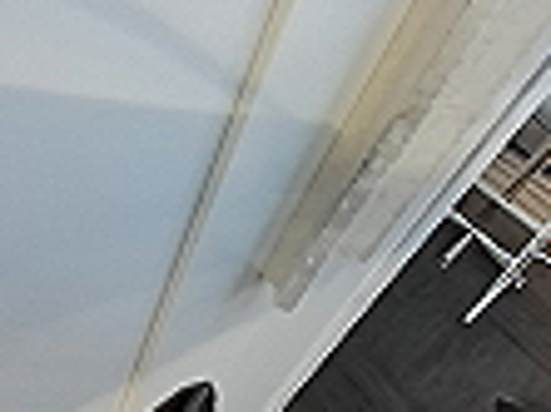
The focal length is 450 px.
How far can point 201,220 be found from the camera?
192 mm

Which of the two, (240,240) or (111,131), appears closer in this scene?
(111,131)

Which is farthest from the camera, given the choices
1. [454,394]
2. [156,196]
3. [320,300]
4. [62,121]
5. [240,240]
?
[454,394]

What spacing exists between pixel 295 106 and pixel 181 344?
182 mm

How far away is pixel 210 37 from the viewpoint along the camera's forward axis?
4.88 inches

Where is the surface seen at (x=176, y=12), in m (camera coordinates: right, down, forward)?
(-0.025, -0.048, 0.111)

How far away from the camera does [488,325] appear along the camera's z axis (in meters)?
1.792

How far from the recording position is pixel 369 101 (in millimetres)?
200

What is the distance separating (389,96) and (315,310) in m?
0.345

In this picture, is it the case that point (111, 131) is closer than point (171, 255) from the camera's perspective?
Yes

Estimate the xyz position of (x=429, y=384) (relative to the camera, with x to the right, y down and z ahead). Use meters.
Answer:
(0.502, 0.584, 1.444)

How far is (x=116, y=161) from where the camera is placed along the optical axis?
133 mm

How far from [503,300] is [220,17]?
2148 millimetres

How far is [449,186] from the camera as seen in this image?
52.4cm

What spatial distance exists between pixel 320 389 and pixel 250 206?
1.203 metres

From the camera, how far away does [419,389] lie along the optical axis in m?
1.416

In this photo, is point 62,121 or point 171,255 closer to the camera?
point 62,121

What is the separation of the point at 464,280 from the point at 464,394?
61.2 cm

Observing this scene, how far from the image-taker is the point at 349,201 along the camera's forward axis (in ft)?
0.694

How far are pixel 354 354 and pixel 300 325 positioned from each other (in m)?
1.009

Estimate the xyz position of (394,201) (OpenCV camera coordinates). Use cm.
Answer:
(7.5, -0.3, 28.1)

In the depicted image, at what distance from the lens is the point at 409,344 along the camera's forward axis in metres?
1.548

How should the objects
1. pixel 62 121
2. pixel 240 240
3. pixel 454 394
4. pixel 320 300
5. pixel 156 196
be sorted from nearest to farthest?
pixel 62 121 → pixel 156 196 → pixel 240 240 → pixel 320 300 → pixel 454 394
